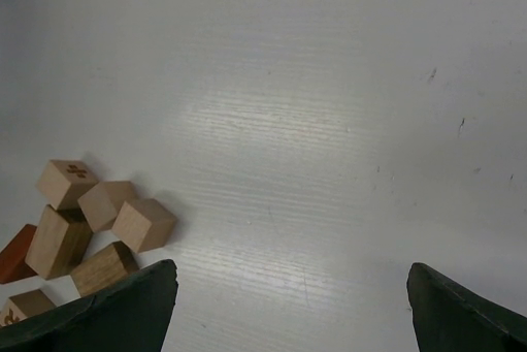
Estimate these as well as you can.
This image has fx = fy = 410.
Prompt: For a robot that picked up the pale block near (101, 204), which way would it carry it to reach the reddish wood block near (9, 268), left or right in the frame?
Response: Left.

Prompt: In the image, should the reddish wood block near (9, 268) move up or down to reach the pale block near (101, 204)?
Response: Up.

